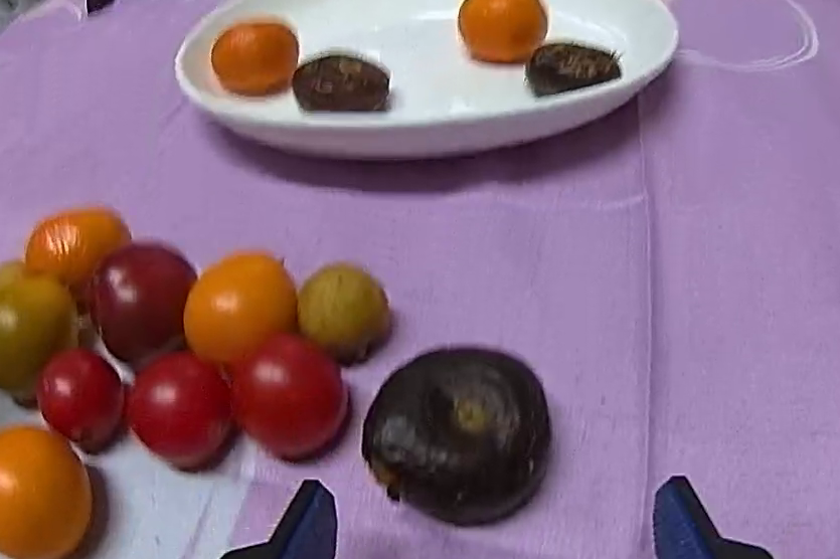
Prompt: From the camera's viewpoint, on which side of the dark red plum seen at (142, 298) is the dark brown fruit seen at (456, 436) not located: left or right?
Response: Left

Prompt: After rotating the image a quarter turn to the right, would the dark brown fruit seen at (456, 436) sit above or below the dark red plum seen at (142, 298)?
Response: Below

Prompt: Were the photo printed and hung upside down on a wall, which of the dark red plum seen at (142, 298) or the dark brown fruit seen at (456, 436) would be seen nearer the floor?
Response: The dark red plum

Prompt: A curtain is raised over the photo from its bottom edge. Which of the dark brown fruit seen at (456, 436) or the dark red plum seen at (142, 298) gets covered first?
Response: The dark brown fruit

